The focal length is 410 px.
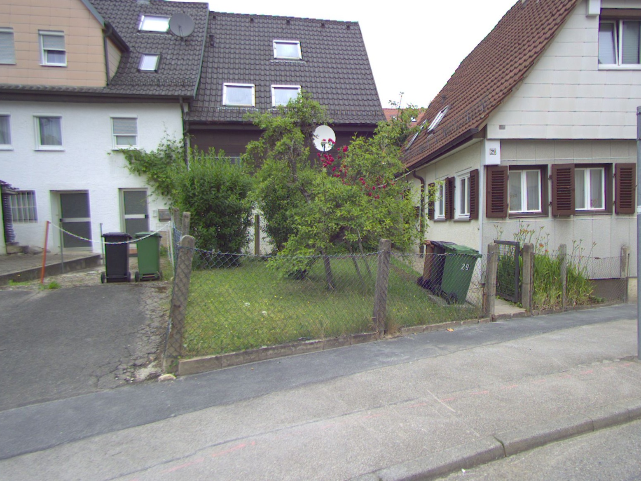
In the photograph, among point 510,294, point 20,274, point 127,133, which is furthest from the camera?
point 127,133

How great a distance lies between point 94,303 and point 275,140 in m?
3.46

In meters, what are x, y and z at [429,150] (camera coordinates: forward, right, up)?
(10.51, 2.88, 2.26)

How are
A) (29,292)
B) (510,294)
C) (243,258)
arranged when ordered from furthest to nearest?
1. (243,258)
2. (510,294)
3. (29,292)

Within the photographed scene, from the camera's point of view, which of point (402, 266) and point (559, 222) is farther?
point (402, 266)

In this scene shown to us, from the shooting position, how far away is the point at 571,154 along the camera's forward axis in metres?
8.39

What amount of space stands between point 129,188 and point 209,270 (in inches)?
302

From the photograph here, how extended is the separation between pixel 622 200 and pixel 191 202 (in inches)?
364

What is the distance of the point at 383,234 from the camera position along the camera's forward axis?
21.0 ft

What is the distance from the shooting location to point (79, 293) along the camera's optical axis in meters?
6.23

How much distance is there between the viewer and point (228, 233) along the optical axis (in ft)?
31.7

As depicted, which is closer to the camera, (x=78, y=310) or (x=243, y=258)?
(x=78, y=310)

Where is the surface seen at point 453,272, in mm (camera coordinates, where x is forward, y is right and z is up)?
(6496, 2175, -498)

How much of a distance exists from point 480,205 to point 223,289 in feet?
18.0

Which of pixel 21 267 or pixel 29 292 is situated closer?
pixel 29 292

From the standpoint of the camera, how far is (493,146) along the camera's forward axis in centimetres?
825

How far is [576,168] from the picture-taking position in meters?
8.86

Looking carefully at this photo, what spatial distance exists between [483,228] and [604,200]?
112 inches

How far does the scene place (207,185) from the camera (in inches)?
349

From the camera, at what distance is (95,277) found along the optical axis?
26.7 feet

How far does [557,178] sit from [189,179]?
776 centimetres

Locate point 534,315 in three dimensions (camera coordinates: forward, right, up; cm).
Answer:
(679, 372, -125)

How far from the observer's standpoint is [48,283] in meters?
6.91
